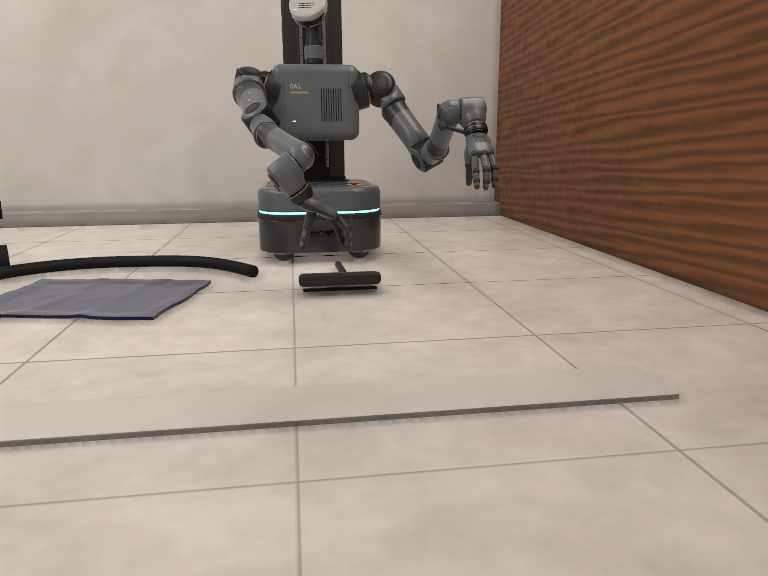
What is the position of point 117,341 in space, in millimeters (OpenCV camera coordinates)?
(-551, 111, 1278)

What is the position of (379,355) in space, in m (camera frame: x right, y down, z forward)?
(-0.009, 0.129, 1.186)

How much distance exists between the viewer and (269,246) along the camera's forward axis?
2.072 metres

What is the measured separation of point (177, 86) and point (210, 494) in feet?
8.945

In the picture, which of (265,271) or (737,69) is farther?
(265,271)

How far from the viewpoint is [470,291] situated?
5.502 ft

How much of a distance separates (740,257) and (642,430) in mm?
882

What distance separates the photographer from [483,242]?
8.085ft

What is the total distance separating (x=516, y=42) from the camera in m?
2.966

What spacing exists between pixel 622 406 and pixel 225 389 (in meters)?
0.636

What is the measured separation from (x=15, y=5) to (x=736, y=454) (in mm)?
3328

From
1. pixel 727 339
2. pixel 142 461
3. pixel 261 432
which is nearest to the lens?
pixel 142 461

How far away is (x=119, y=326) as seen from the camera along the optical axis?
4.532ft

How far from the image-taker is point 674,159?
178.1 centimetres

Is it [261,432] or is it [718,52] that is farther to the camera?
[718,52]

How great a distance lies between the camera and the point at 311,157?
61.66 inches

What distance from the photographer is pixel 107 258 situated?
78.73 inches

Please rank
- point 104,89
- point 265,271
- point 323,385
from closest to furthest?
1. point 323,385
2. point 265,271
3. point 104,89

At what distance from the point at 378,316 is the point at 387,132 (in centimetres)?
197.9

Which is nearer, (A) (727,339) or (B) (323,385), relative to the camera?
(B) (323,385)

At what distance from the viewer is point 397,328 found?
135.4 cm

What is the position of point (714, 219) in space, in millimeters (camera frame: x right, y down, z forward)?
(867, -180, 1622)

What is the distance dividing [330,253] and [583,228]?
3.171ft
